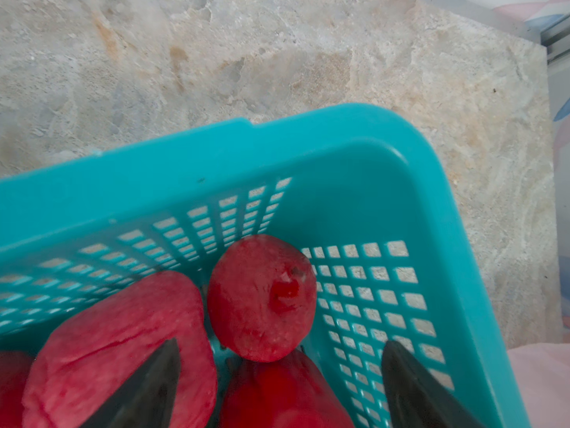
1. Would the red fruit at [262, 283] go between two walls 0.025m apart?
No
